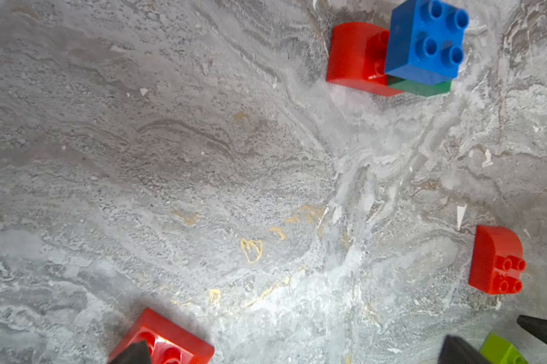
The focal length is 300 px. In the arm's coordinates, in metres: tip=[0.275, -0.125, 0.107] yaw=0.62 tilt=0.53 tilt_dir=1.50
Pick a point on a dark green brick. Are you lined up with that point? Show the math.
Dark green brick: pixel (420, 87)
Going straight down, the gripper lands at: (241, 260)
Offset right in the image ≈ 0.099 m
Offset up in the image ≈ 0.095 m
Image right, in the arm's axes = (cos(yaw), sin(yaw)) = (cos(0.62), sin(0.62)) = (0.814, 0.581)
Image up, in the arm's axes = (-sin(yaw), cos(yaw)) = (-0.581, 0.814)
Move = offset right × image right + offset up × image up = 0.099 × (0.814, 0.581) + 0.095 × (-0.581, 0.814) = (0.025, 0.135) m
Target = tip + move = (0.275, -0.125) + (0.025, 0.135) = (0.300, 0.010) m
Distance to move = √(0.025² + 0.135²) = 0.137 m
Lined up (within 0.02 m)? 0.137 ≥ 0.02, so no
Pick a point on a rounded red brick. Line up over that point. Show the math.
Rounded red brick: pixel (359, 58)
Going straight down, the gripper lands at: (241, 260)
Offset right in the image ≈ 0.065 m
Offset up in the image ≈ 0.111 m
Image right, in the arm's axes = (cos(yaw), sin(yaw)) = (cos(0.62), sin(0.62)) = (0.814, 0.581)
Image up, in the arm's axes = (-sin(yaw), cos(yaw)) = (-0.581, 0.814)
Move = offset right × image right + offset up × image up = 0.065 × (0.814, 0.581) + 0.111 × (-0.581, 0.814) = (-0.012, 0.128) m
Target = tip + move = (0.275, -0.125) + (-0.012, 0.128) = (0.263, 0.003) m
Distance to move = √((-0.012)² + 0.128²) = 0.129 m
Lined up to begin with (within 0.02 m)? 0.129 ≥ 0.02, so no
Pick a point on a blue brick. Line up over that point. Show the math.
Blue brick: pixel (427, 38)
Going straight down, the gripper lands at: (241, 260)
Offset right in the image ≈ 0.075 m
Offset up in the image ≈ 0.109 m
Image right, in the arm's axes = (cos(yaw), sin(yaw)) = (cos(0.62), sin(0.62)) = (0.814, 0.581)
Image up, in the arm's axes = (-sin(yaw), cos(yaw)) = (-0.581, 0.814)
Move = offset right × image right + offset up × image up = 0.075 × (0.814, 0.581) + 0.109 × (-0.581, 0.814) = (-0.002, 0.132) m
Target = tip + move = (0.275, -0.125) + (-0.002, 0.132) = (0.273, 0.007) m
Distance to move = √((-0.002)² + 0.132²) = 0.132 m
Lined up to begin with (within 0.02 m)? 0.132 ≥ 0.02, so no
